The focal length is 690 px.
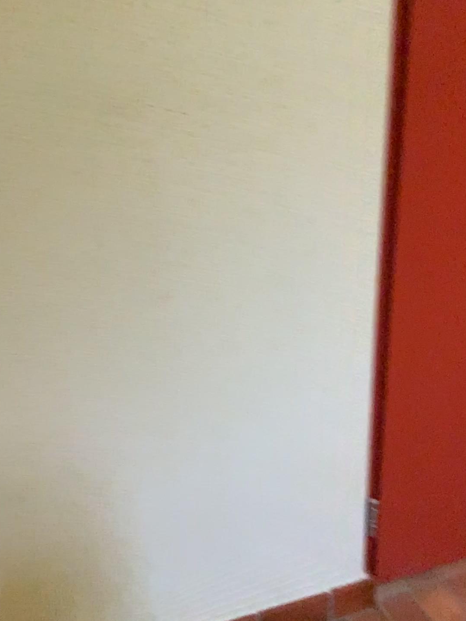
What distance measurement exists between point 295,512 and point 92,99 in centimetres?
106

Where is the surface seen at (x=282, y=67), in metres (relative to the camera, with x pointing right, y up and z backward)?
(0.09, 0.44, -1.24)

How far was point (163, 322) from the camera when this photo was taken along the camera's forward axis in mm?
1366

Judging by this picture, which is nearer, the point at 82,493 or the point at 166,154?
the point at 166,154

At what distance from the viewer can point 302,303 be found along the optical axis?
1445mm

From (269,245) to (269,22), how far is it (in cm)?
41

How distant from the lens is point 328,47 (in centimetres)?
125

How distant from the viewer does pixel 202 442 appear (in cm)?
150

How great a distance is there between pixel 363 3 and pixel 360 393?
32.3 inches

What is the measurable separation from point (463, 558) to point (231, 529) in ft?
2.53

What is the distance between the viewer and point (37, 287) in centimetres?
126

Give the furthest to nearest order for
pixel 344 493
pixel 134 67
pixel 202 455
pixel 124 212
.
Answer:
pixel 344 493, pixel 202 455, pixel 124 212, pixel 134 67

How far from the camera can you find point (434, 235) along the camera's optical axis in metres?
1.51

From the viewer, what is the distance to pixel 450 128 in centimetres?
143

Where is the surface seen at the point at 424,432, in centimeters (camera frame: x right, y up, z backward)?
(48, -31, -173)

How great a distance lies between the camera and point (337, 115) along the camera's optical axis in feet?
4.30

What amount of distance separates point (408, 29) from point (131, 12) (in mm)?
544

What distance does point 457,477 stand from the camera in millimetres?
1826

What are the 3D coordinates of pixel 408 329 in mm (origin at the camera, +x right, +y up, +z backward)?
(407, -43, -1596)

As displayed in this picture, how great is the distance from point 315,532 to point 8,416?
816 mm

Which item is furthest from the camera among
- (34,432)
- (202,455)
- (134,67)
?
(202,455)

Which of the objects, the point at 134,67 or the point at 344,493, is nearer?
the point at 134,67

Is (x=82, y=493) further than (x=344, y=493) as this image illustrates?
No
